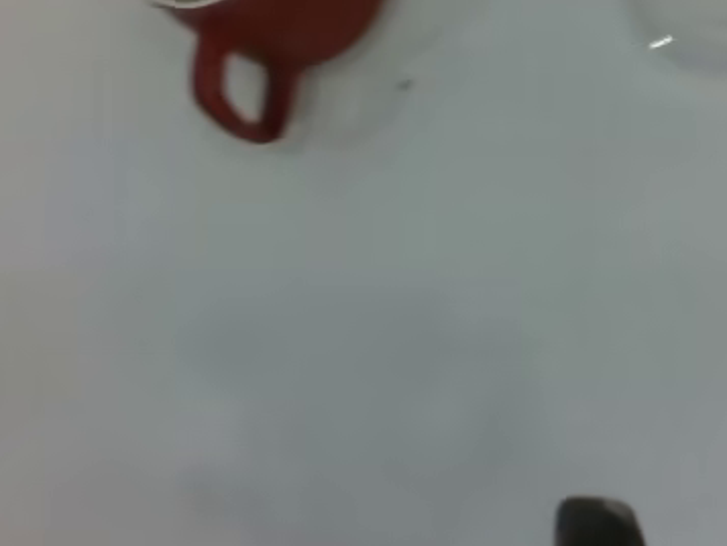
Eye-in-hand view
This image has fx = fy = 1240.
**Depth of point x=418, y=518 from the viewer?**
51.0 cm.

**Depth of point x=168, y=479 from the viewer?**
56.7 cm.

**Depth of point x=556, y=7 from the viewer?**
50.0 cm.

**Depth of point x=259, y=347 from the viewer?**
55.0 cm.

